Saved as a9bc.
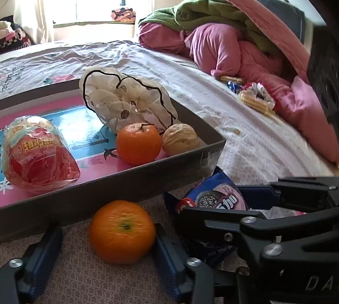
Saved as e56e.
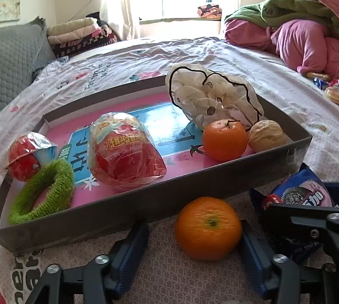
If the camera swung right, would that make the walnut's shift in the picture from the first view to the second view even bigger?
No
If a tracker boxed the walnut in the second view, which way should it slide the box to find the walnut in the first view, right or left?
Left
